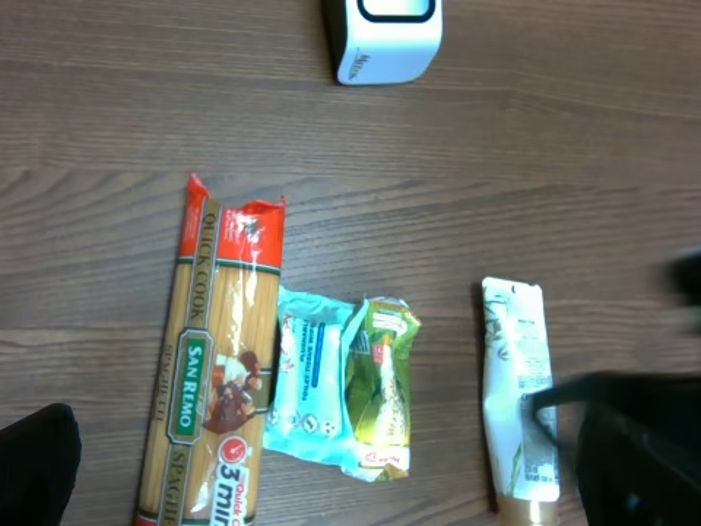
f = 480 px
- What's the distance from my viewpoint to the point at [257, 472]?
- Roughly 0.339 m.
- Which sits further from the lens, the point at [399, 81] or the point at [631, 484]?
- The point at [399, 81].
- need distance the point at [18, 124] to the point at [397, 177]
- Roughly 0.320 m.
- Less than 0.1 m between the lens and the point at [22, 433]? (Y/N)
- Y.
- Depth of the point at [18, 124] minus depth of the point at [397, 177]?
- Roughly -0.098 m.
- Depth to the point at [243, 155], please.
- Roughly 0.406 m.
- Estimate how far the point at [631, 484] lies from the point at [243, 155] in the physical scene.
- Roughly 0.379 m.
